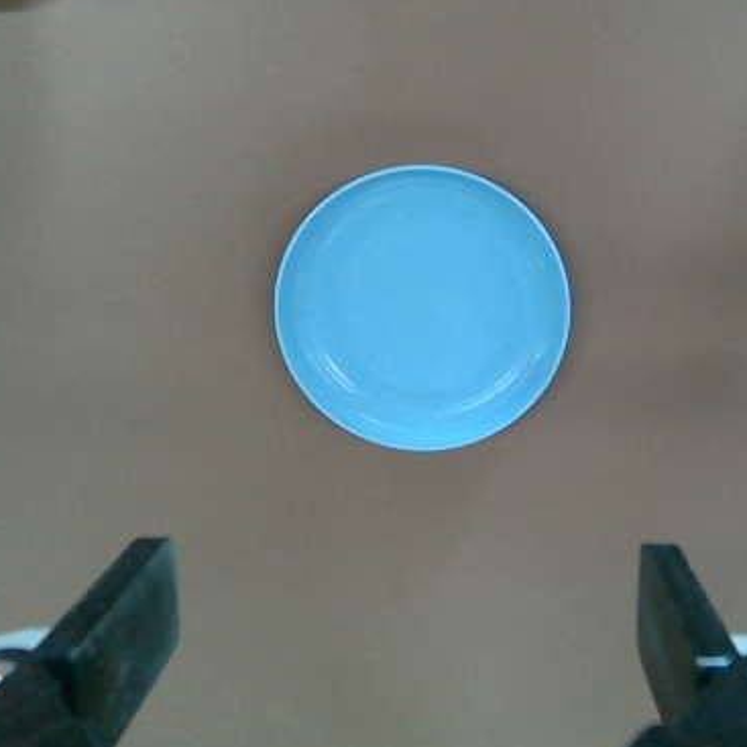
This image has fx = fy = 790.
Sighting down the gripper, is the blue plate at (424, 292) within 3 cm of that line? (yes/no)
Yes.
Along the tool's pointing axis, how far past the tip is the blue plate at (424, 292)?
38.4 cm.
